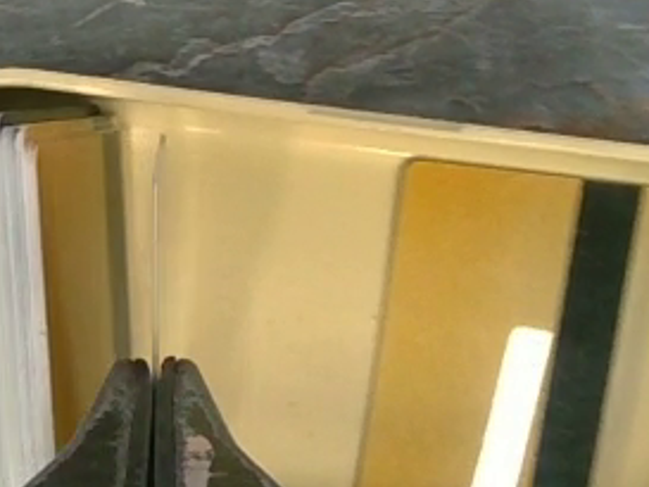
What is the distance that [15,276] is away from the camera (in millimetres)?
152

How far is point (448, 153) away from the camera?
20.6 centimetres

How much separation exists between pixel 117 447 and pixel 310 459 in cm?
11.8

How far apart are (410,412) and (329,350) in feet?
0.070

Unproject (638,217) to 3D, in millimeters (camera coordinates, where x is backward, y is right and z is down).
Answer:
(-216, 61, -5)

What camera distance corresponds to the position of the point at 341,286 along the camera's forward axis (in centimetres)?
21.3

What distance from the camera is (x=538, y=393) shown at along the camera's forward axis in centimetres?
22.0

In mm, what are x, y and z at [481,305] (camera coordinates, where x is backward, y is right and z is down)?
(-216, 31, 13)

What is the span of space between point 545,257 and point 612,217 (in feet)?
0.050

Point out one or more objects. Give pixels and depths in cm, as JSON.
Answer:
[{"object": "edge-on card", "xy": [153, 253], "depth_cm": 20.8}]

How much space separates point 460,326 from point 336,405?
0.098 ft

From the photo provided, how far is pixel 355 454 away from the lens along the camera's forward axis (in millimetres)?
218

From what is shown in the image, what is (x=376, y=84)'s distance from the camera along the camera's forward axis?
0.212 m

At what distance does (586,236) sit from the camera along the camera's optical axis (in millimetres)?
216

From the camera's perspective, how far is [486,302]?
8.50 inches
